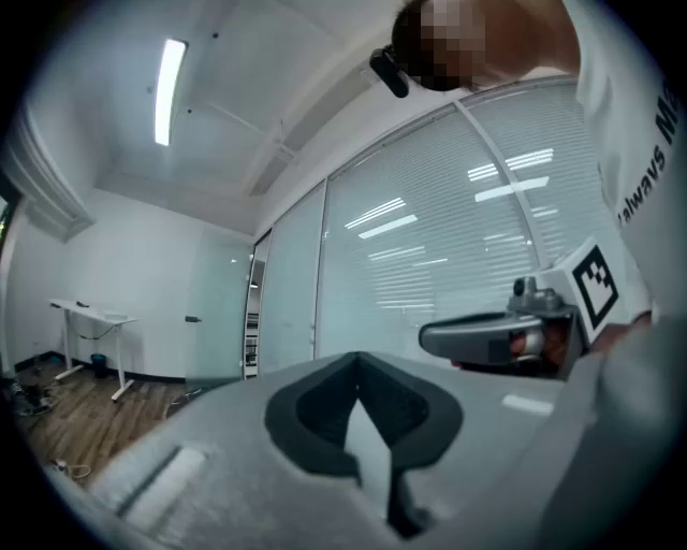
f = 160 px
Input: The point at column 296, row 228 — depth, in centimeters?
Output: 143.5 centimeters.
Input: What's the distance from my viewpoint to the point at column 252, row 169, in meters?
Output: I'd say 2.004 meters.
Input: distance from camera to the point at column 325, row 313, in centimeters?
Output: 92.9 centimeters.
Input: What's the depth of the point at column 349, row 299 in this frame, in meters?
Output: The camera is 0.836 meters from the point at column 349, row 299.
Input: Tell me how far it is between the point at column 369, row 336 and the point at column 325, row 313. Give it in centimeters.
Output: Somewhere around 32.1 centimeters.
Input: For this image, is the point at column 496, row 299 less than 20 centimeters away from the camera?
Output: no
